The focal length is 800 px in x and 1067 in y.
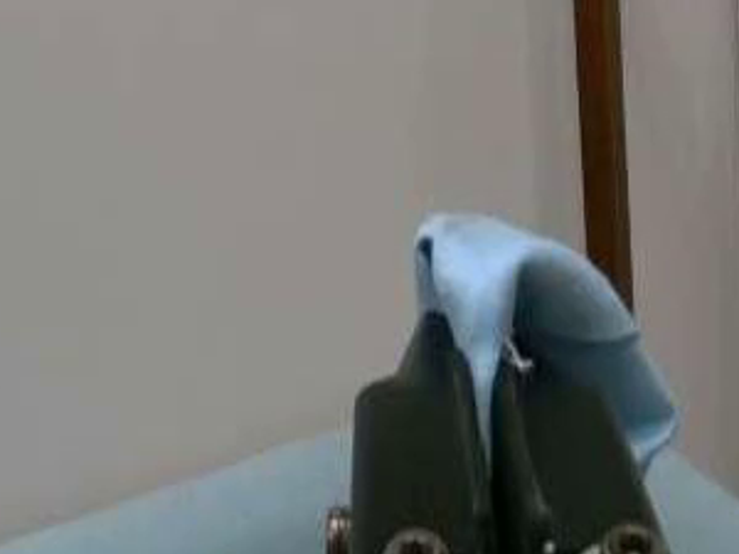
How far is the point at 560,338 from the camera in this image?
0.467 feet

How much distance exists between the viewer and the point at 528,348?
14.2cm

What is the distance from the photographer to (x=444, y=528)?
0.101m

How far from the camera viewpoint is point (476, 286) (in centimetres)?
13.4

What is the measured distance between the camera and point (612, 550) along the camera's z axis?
0.092 m

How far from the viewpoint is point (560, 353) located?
0.471 ft

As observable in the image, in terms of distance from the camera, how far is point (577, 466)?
0.357 feet
